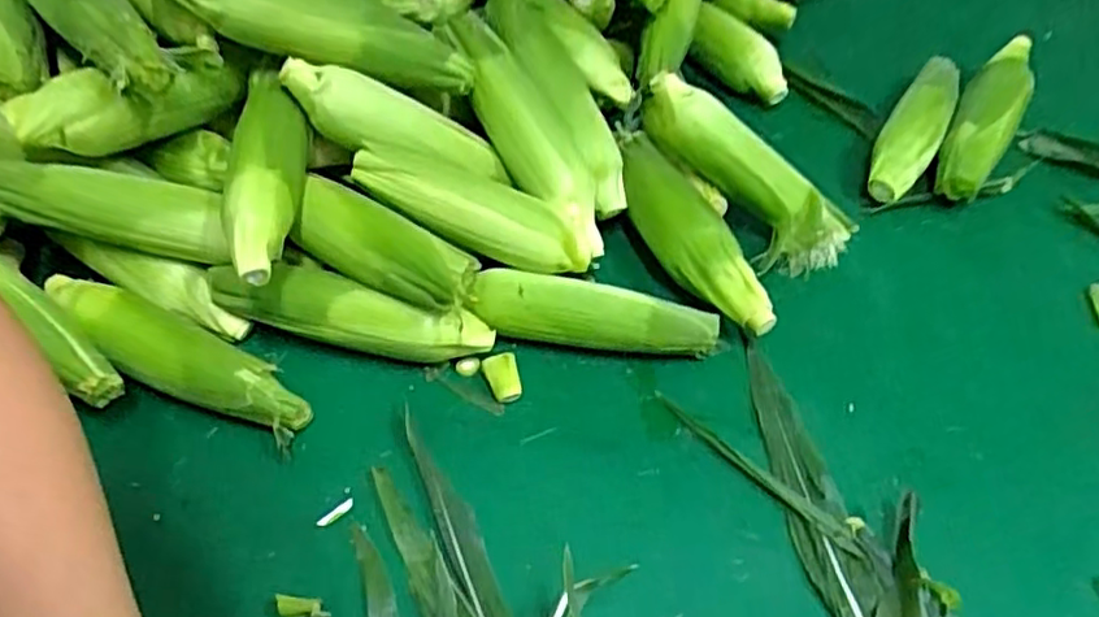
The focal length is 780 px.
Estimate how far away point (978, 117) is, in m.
0.771
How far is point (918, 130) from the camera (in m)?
0.770
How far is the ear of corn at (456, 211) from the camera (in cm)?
61.7
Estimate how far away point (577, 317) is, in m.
0.614
